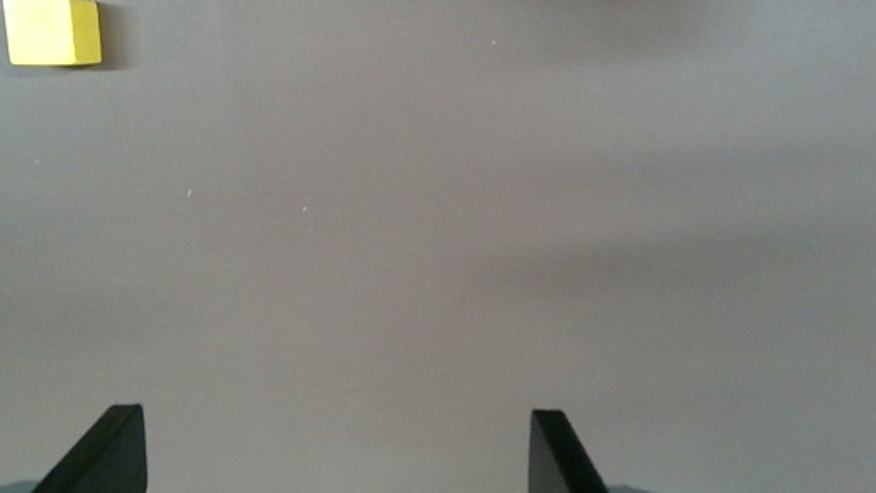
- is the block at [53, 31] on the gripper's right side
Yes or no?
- no
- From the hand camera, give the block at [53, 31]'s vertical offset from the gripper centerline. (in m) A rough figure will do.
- up: 0.14 meters
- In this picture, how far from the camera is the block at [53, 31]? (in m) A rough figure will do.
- ~0.48 meters
